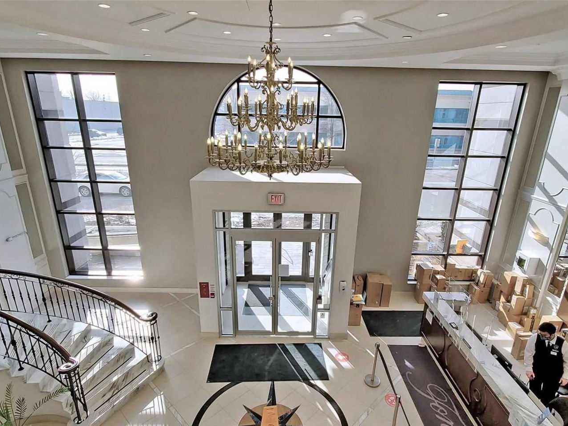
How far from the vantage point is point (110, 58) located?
16.7 ft

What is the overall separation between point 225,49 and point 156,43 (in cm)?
99

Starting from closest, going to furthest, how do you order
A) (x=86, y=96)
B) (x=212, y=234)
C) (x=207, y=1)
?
(x=207, y=1)
(x=212, y=234)
(x=86, y=96)

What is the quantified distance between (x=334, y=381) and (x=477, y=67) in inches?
227

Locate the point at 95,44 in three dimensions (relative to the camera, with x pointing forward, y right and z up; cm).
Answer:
(412, -261, 232)

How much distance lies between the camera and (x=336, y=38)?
4.12 metres

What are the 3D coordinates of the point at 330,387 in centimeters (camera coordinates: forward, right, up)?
(445, 68, -258)

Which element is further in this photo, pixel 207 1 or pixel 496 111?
pixel 496 111

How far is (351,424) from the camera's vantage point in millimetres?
3883

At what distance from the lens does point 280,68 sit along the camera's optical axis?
2.71 metres

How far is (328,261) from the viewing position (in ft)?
17.1

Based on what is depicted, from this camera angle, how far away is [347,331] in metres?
5.50

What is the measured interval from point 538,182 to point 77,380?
8100 mm

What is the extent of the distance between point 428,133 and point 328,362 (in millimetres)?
4588

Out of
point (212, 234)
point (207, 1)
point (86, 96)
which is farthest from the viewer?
point (86, 96)

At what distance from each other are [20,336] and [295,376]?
152 inches

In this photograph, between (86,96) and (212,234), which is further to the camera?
(86,96)

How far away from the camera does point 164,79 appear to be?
18.1 ft

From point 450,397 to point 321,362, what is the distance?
188cm

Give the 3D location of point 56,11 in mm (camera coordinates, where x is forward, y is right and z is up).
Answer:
(3138, -2403, 2117)

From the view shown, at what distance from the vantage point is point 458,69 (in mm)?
5516

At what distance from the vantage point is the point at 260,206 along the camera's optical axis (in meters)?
4.70
